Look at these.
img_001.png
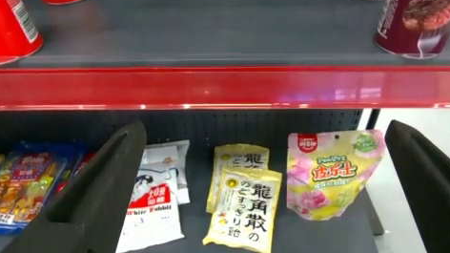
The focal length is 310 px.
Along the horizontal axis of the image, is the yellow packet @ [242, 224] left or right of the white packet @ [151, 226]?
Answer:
right
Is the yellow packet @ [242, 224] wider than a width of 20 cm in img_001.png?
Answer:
nope
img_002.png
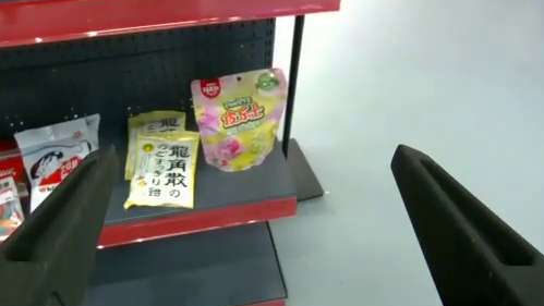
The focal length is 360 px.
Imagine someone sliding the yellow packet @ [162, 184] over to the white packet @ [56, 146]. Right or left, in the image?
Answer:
left
